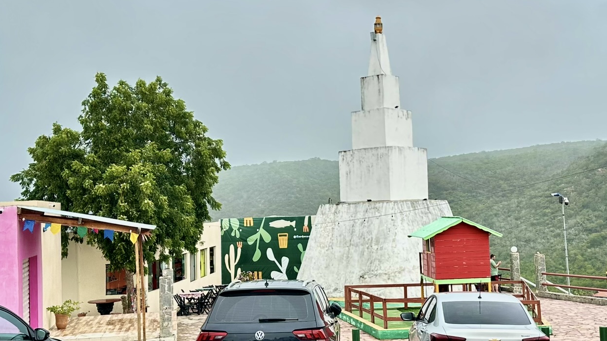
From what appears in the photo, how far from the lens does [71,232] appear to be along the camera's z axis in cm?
2659

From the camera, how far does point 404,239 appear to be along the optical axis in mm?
34432

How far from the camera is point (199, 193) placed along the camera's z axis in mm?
29159

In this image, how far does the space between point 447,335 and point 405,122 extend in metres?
27.1

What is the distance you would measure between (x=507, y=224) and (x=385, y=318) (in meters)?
58.5

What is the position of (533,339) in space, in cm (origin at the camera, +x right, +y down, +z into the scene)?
(293, 215, 911)

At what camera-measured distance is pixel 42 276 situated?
1999cm

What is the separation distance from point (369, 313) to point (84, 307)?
35.6 ft

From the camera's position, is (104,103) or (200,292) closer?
(104,103)

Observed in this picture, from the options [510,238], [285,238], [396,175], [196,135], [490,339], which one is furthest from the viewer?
[510,238]

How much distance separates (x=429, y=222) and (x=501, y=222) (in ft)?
150

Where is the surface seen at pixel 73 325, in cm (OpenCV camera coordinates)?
(-728, 491, 2337)

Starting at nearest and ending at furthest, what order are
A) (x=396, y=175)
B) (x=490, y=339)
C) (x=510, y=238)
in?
(x=490, y=339)
(x=396, y=175)
(x=510, y=238)

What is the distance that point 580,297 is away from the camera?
2791cm

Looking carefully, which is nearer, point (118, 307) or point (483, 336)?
point (483, 336)

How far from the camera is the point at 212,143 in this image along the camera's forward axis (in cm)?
2927

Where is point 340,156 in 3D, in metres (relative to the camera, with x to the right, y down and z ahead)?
(1.87, -0.70, 36.04)

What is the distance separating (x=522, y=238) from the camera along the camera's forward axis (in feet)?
229

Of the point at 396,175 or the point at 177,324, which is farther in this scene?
the point at 396,175

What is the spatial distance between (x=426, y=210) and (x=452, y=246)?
11076 mm

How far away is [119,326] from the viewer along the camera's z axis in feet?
73.7

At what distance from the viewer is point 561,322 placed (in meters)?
21.7

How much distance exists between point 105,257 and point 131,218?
2.74 m
